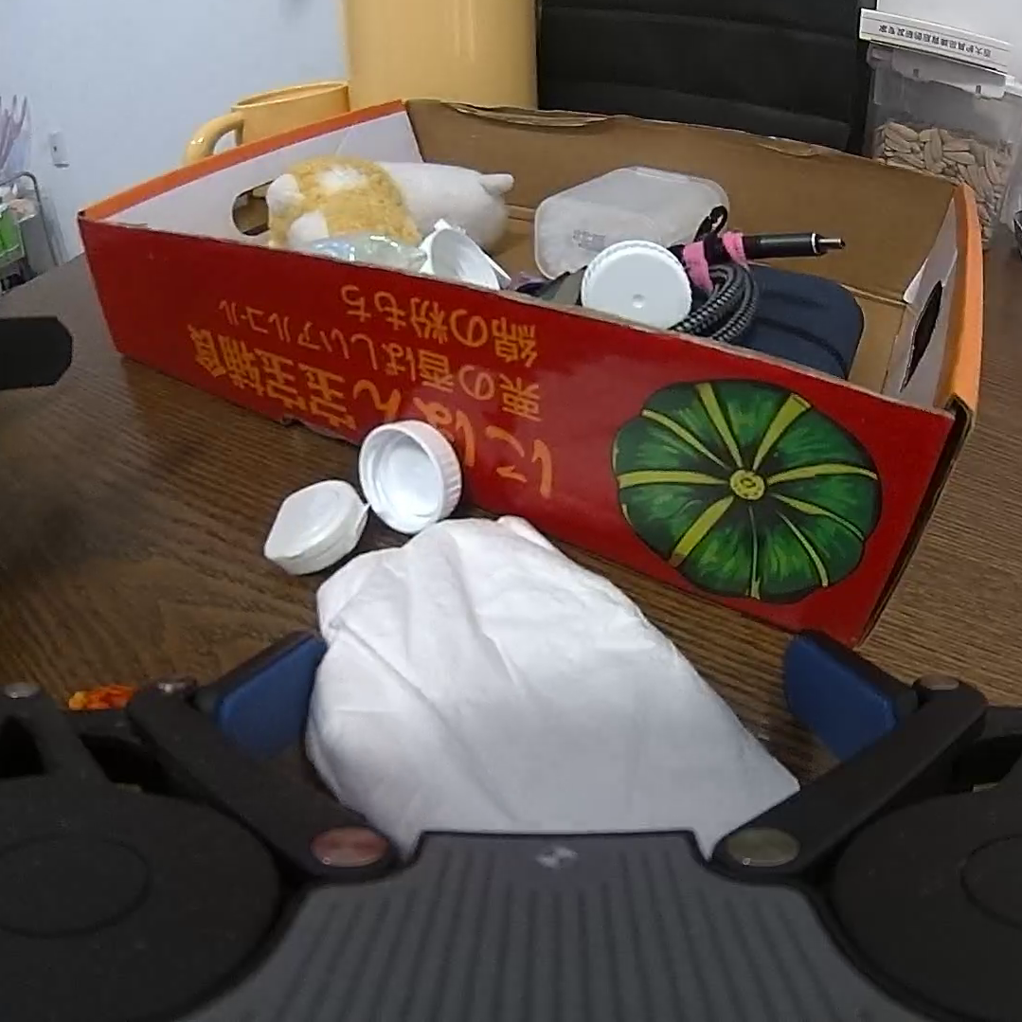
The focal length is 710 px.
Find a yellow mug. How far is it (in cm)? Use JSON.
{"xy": [254, 117], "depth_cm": 43.2}
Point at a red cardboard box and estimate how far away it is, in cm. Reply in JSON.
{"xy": [775, 490], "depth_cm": 13.9}
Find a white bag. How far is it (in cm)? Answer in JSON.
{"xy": [491, 686], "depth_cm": 12.0}
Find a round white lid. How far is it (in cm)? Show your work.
Location: (633, 279)
Opposite edges: (588, 265), (692, 297)
Size in pixels = sqrt((692 - 588)^2 + (297 - 265)^2) = 109 px
Physical size: about 3.0 cm
Depth = focal length * physical size / size in pixels = 710 * 3.0 / 109 = 19.5 cm
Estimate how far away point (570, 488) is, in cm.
17.0
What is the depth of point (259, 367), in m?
0.21
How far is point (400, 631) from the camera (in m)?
0.13
